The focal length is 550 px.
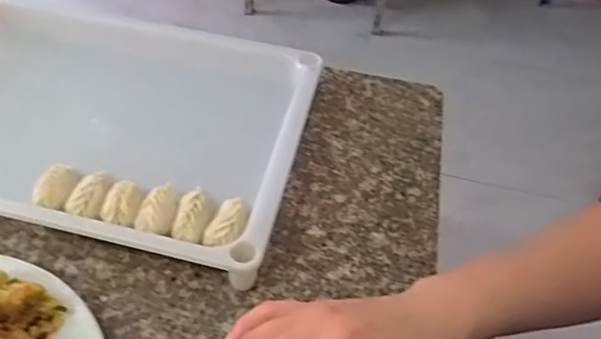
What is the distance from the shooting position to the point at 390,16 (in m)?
2.035

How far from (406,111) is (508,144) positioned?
120.3 centimetres

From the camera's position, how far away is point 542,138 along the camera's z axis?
1.678 metres

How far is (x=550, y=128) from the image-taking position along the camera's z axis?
168.1cm

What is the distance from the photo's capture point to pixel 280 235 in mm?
462

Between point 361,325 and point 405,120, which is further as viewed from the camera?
point 405,120

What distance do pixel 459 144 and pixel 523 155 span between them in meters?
0.207

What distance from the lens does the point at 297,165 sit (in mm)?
514

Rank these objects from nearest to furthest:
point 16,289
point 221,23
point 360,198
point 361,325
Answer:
point 361,325
point 16,289
point 360,198
point 221,23

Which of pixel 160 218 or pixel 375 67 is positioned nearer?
pixel 160 218

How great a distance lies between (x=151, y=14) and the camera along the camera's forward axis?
1.975 meters

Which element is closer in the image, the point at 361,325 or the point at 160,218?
the point at 361,325

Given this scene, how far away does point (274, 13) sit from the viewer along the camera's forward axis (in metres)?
1.962

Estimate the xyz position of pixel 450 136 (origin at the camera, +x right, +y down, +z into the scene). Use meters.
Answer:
(0.443, -0.098, 1.614)

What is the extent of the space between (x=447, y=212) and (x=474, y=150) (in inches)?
11.33

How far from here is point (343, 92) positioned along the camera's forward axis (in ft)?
1.928

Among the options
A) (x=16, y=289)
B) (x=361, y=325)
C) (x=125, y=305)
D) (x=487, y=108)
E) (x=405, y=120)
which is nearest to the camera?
(x=361, y=325)

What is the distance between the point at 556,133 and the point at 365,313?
160.4cm

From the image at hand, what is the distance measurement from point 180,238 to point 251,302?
0.073 meters

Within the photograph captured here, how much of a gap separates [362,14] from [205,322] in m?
1.751

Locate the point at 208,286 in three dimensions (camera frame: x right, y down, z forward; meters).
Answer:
(-0.072, 0.091, 0.425)

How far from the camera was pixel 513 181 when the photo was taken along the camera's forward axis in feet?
5.495

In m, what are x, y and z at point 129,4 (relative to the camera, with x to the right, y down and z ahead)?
(-0.613, -0.591, 1.957)
